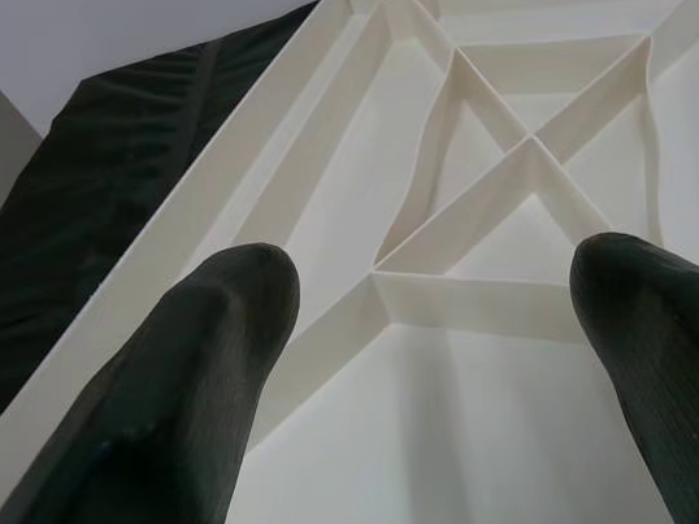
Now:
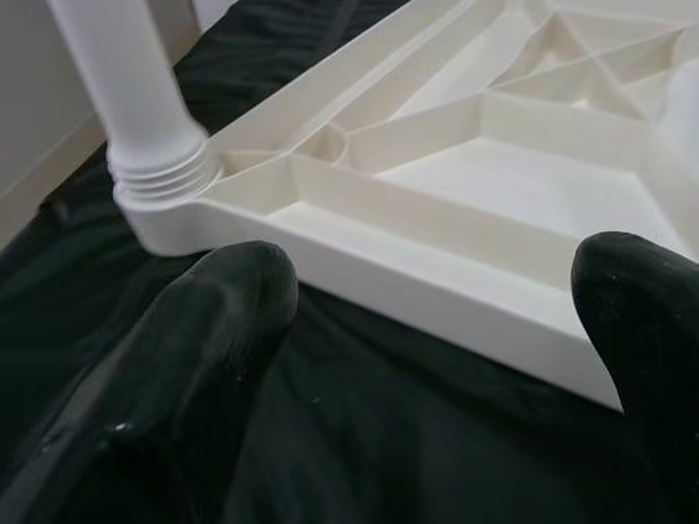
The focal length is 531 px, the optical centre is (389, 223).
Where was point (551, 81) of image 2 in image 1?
[479, 191]
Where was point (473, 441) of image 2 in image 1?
out of view
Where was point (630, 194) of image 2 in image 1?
hidden
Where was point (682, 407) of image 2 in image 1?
on the gripper
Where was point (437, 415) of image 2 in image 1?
out of view
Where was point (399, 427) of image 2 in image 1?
out of view
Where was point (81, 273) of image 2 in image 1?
out of view
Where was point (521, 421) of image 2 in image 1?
out of view
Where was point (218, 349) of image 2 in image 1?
on the gripper
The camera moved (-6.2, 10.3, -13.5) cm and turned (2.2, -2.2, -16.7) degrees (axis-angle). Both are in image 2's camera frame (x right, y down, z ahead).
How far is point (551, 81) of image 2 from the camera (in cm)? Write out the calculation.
Match in image 1: (479, 191)
Lens distortion: small
With the camera's turn undone = (479, 191) rotated by (-2.2, 2.2, 16.7) degrees = (502, 241)
Disparity in y = 241 - 81 = 160 px
Pixels from centre = 241 - 223 = 18 px
Depth = (focal length · move down - pixels from centre · move ahead) / disparity = (531 · 10.3 - 18 · (-13.5)) / 160 = (5469.3 - (-243)) / 160 = 5712.3 / 160 = 35.7 cm
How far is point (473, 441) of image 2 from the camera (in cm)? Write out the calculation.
Match in image 1: out of view, so can't triangulate
Depth ≈ 20.2 cm
